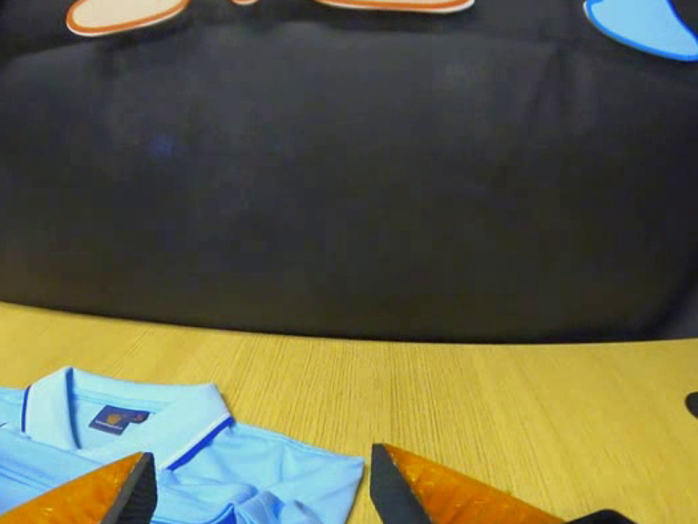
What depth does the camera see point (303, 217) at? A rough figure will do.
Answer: 37 cm
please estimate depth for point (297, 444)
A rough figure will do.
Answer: 27 cm
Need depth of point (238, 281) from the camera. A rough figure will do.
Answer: 40 cm
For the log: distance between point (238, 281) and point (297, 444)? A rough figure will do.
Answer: 19 cm
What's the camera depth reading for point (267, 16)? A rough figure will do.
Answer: 30 cm
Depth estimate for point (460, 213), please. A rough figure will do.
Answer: 37 cm
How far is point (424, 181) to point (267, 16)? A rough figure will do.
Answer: 21 cm
